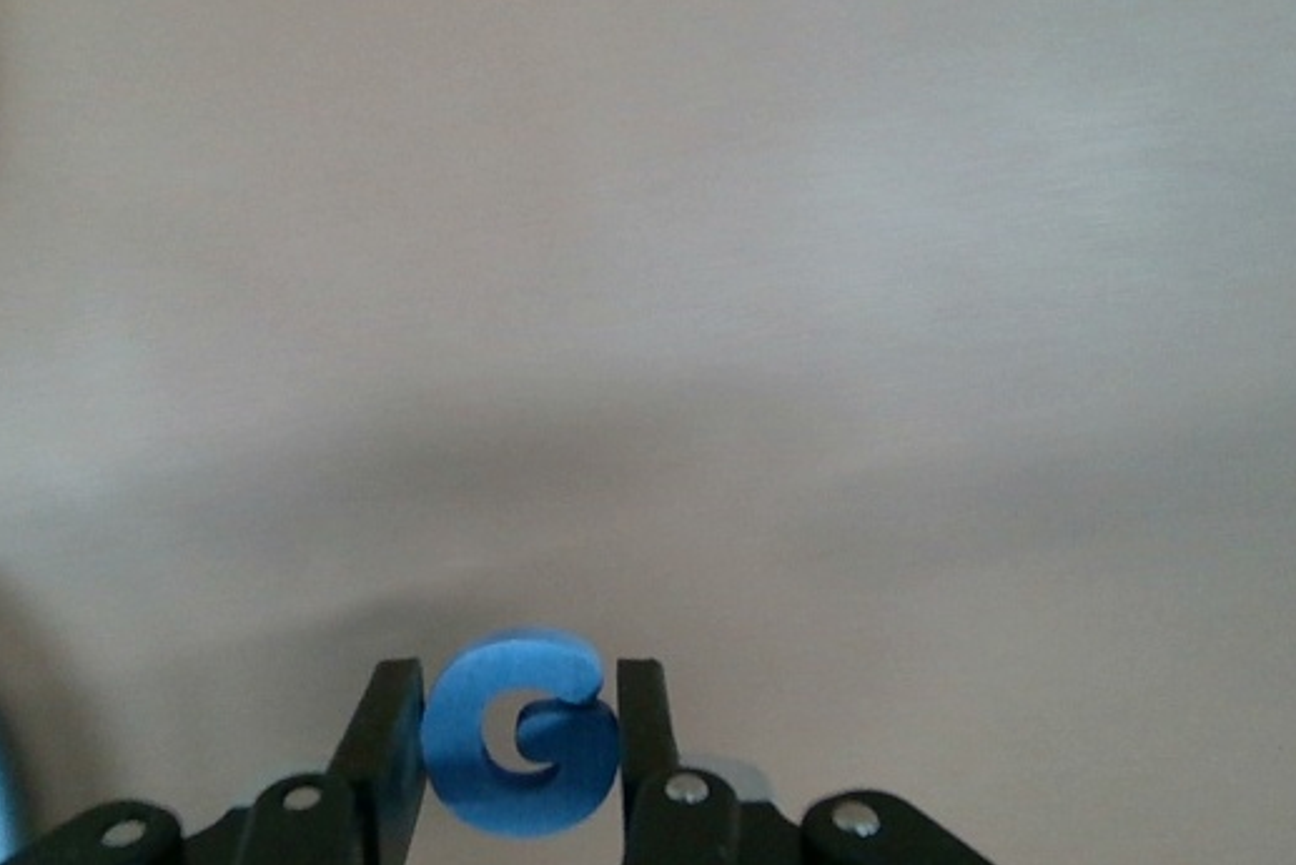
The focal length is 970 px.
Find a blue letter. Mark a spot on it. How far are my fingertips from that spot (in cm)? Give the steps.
Where the fingertips would meet: pixel (518, 705), depth ≈ 16.4 cm
Blue letter: pixel (520, 733), depth ≈ 15.8 cm
Ahead = object depth − fingertip depth = 15.8 − 16.4 = -0.6 cm
Right of the fingertips ≈ 0.1 cm
Down from the fingertips ≈ 0.2 cm
Total distance = √(ahead² + right² + down²) = √((-0.6)² + 0.1² + 0.2²) = 0.6 cm
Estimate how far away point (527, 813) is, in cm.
15.7
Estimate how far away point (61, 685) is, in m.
0.29
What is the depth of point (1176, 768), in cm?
25.7
